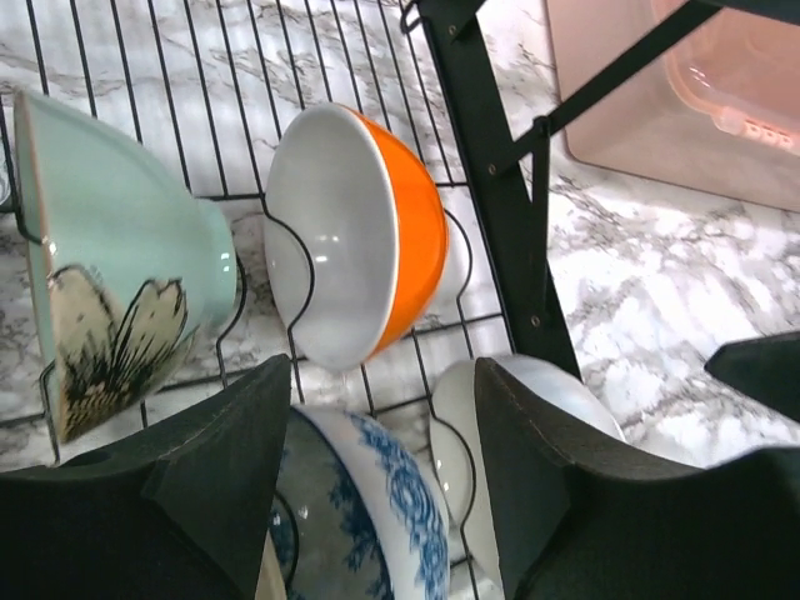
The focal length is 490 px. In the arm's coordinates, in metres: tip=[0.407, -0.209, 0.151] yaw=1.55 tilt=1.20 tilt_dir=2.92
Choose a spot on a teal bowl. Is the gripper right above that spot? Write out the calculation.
Teal bowl: pixel (131, 268)
Spot straight below the gripper: (280, 403)
Offset right in the picture: about -0.072 m
Offset up in the picture: about 0.028 m
Picture right, in the arm's axes = (cos(yaw), sin(yaw)) = (cos(1.55), sin(1.55)) = (0.021, 1.000)
Picture up, in the arm's axes = (-sin(yaw), cos(yaw)) = (-1.000, 0.021)
Move = offset right * picture right + offset up * picture up = -0.072 * (0.021, 1.000) + 0.028 * (-1.000, 0.021) = (-0.030, -0.071) m
New position = tip + move = (0.407, -0.209) + (-0.030, -0.071) = (0.377, -0.280) m
Distance to move = sqrt((-0.030)^2 + (-0.071)^2) = 0.077 m
Lined up (within 0.02 m)? 0.077 >= 0.02, so no
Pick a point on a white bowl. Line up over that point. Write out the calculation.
White bowl: pixel (543, 378)
Spot straight below the gripper: (280, 403)
Offset right in the picture: about 0.094 m
Offset up in the picture: about 0.006 m
Picture right, in the arm's axes = (cos(yaw), sin(yaw)) = (cos(1.55), sin(1.55)) = (0.021, 1.000)
Picture up, in the arm's axes = (-sin(yaw), cos(yaw)) = (-1.000, 0.021)
Move = offset right * picture right + offset up * picture up = 0.094 * (0.021, 1.000) + 0.006 * (-1.000, 0.021) = (-0.004, 0.094) m
New position = tip + move = (0.407, -0.209) + (-0.004, 0.094) = (0.403, -0.115) m
Distance to move = sqrt((-0.004)^2 + 0.094^2) = 0.094 m
Lined up already (within 0.02 m)? 0.094 >= 0.02, so no
